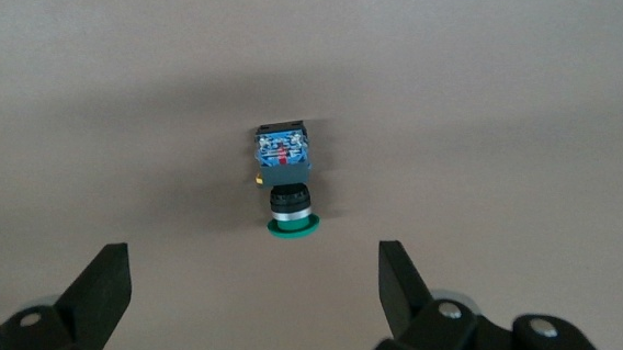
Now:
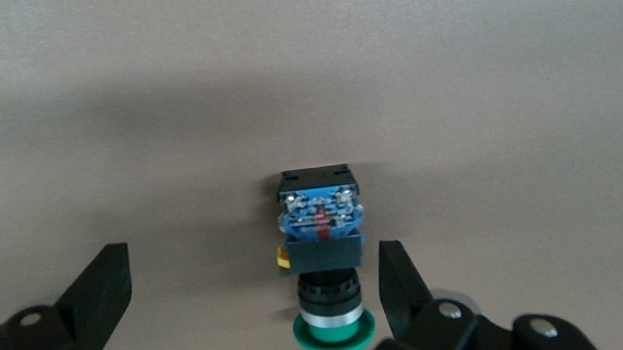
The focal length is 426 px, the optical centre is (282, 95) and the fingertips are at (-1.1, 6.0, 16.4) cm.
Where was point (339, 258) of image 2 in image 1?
[293, 176]
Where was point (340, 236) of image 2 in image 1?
[293, 162]
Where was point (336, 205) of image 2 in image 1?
[290, 143]
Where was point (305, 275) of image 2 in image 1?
[273, 189]
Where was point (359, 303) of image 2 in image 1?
[308, 206]
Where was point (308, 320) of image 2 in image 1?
[276, 217]
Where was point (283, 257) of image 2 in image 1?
[258, 177]
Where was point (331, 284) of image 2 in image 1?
[289, 193]
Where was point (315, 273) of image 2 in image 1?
[278, 186]
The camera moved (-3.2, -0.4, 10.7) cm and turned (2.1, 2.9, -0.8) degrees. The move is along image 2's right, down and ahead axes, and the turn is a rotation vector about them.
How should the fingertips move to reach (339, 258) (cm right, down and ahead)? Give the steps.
Same point in image 1: (293, 176)
Lens distortion: small
Without the rotation = (293, 176) rotated by (-2.1, -2.9, 0.8) degrees = (270, 192)
Disparity in x = 270 - 339 = -69 px
Pixels from centre = 270 - 282 = -12 px
Depth = (focal length * move right - pixels from centre * move ahead) / disparity = (426 * (-3.2) - (-12) * 10.7) / (-69) = (-1363.2 - (-128.4)) / (-69) = -1234.8 / (-69) = 17.9 cm
Right of the camera = (x - centre x) * depth / focal length = (339 - 282) * 17.9 / 426 = 2.4 cm
Down from the camera = (y - centre y) * depth / focal length = (258 - 95) * 17.9 / 426 = 6.8 cm
From the fingertips = (right, down, depth) - fingertips = (2.4, 6.8, 17.9) - (-1.1, 6.0, 16.4) = (3.5, 0.8, 1.5) cm
Between the fingers? maybe
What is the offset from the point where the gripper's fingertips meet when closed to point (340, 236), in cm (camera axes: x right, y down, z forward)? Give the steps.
Same point in image 1: (293, 162)
Lens distortion: small
Without the rotation = (293, 162) rotated by (-2.1, -2.9, 0.8) degrees = (270, 178)
Disparity in x = 270 - 340 = -70 px
Pixels from centre = 270 - 282 = -12 px
Depth = (focal length * move right - pixels from centre * move ahead) / disparity = (426 * (-3.2) - (-12) * 10.7) / (-70) = (-1363.2 - (-128.4)) / (-70) = -1234.8 / (-70) = 17.6 cm
Right of the camera = (x - centre x) * depth / focal length = (340 - 282) * 17.6 / 426 = 2.4 cm
Down from the camera = (y - centre y) * depth / focal length = (236 - 95) * 17.6 / 426 = 5.8 cm
From the fingertips = (right, down, depth) - fingertips = (2.4, 5.8, 17.6) - (-1.1, 6.0, 16.4) = (3.5, -0.2, 1.2) cm
Between the fingers? maybe
